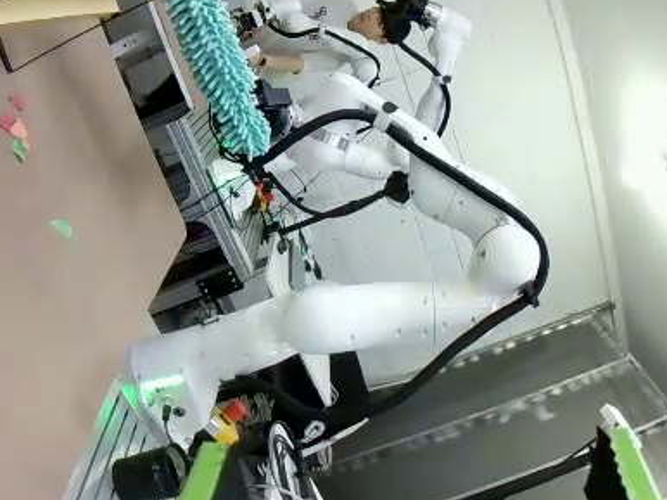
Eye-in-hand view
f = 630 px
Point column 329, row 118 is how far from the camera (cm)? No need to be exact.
Somewhere near 104 cm.
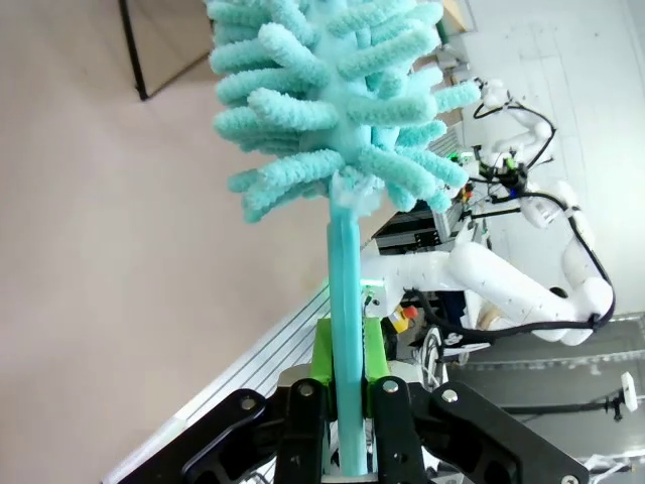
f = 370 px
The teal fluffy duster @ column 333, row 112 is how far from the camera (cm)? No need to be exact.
Somewhere near 10 cm.
